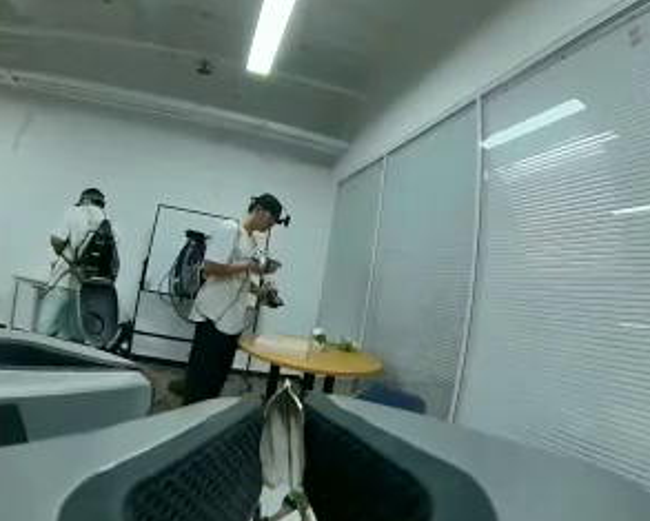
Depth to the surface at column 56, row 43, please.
275 cm.
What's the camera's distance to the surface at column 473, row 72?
181 cm.
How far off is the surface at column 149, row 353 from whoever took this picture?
319 cm.
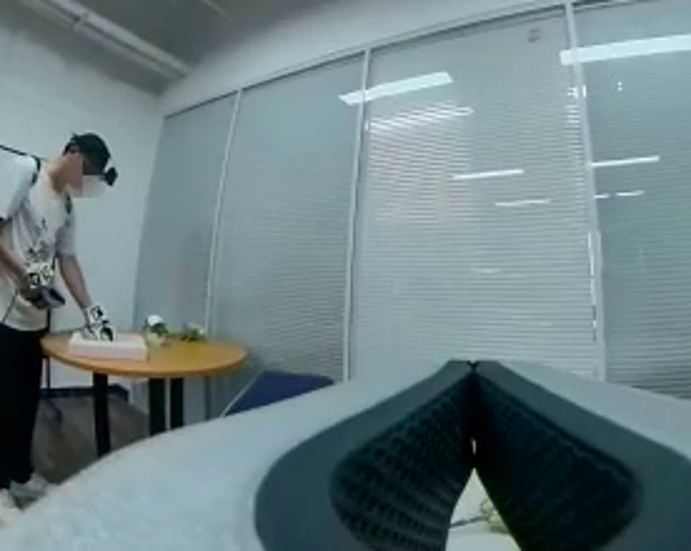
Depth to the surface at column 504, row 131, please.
139 cm.
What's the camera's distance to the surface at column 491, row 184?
142 cm.
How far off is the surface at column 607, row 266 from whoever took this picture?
115 cm.
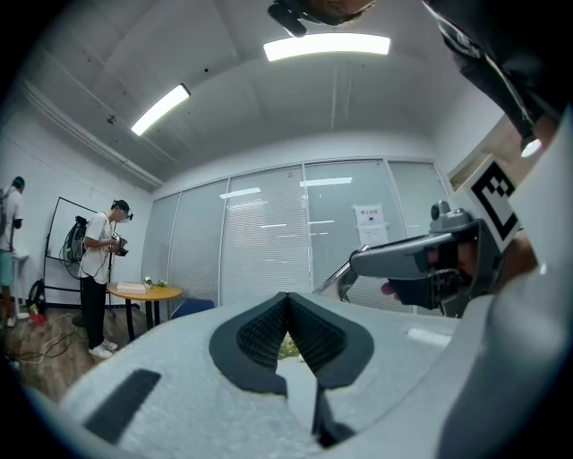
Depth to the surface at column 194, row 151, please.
234 cm.
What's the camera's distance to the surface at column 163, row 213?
205 cm.
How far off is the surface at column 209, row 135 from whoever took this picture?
227 cm.
